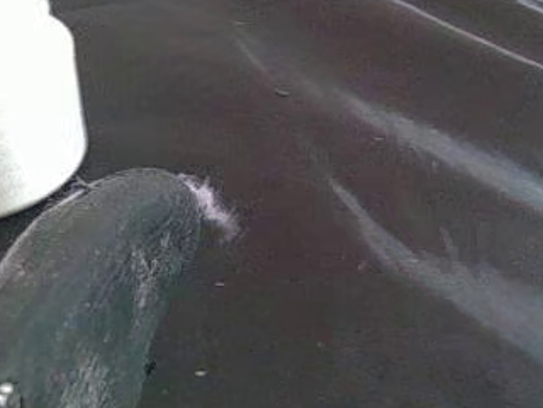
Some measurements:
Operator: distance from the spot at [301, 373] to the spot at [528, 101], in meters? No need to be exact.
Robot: About 0.14 m.
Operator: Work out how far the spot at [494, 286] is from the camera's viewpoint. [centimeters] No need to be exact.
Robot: Looks like 17 cm.
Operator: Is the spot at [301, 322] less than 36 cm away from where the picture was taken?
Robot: yes
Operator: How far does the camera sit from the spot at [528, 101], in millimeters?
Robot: The depth is 232 mm.
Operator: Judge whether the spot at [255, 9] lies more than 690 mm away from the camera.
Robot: no
